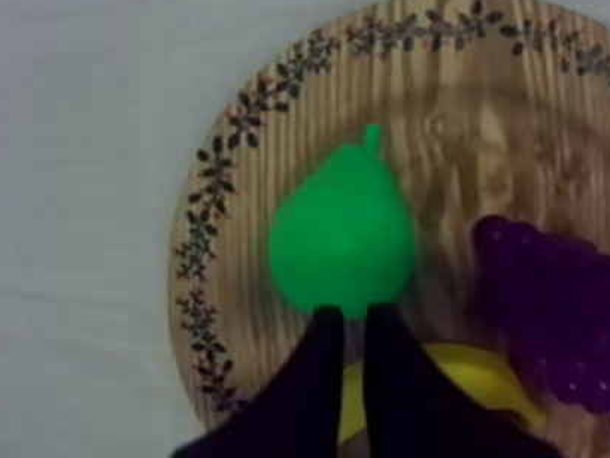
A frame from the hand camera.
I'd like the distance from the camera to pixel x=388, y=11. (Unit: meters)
~0.285 meters
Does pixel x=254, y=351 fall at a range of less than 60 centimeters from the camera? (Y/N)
Y
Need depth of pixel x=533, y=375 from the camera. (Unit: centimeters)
~27.0 centimeters
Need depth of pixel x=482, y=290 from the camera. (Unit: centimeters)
~29.1 centimeters
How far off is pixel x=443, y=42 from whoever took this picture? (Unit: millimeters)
~281 millimeters
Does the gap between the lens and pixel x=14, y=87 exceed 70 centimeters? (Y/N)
N
